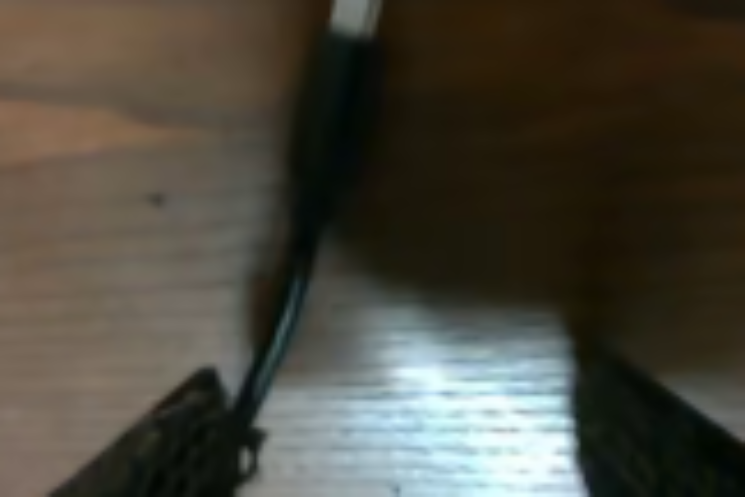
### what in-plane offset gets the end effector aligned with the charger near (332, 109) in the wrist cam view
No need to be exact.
left: 1 centimetre, up: 5 centimetres

